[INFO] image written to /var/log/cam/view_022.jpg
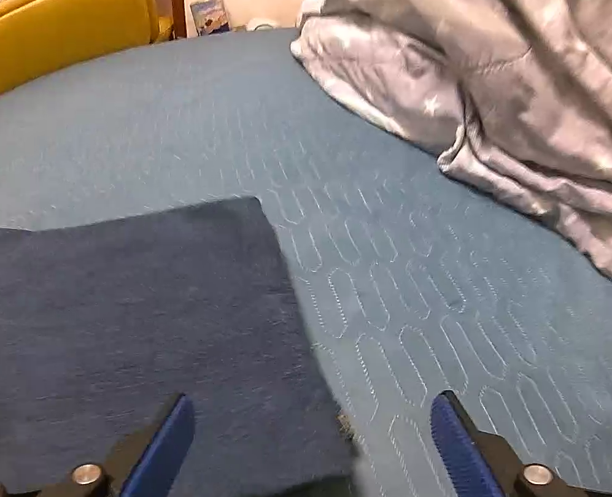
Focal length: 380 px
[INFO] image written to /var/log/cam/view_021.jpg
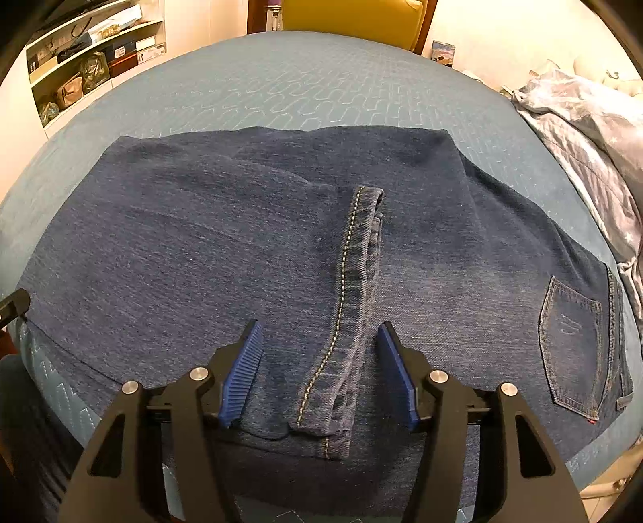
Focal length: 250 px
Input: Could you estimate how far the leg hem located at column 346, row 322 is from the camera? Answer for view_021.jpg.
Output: Approximately 118 mm
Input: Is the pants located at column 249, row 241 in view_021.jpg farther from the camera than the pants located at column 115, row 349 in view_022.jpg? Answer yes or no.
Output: No
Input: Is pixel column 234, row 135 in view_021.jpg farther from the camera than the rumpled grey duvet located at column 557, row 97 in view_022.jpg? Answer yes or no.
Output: No
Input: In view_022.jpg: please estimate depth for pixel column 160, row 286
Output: Approximately 273 mm
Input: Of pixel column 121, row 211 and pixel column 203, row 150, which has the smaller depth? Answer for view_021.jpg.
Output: Pixel column 121, row 211
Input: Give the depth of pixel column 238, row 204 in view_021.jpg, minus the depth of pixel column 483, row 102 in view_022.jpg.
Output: -240 mm
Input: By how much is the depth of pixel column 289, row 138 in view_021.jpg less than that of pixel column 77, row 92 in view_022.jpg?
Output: 676 mm
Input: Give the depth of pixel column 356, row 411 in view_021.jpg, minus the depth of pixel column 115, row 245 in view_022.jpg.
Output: -208 mm
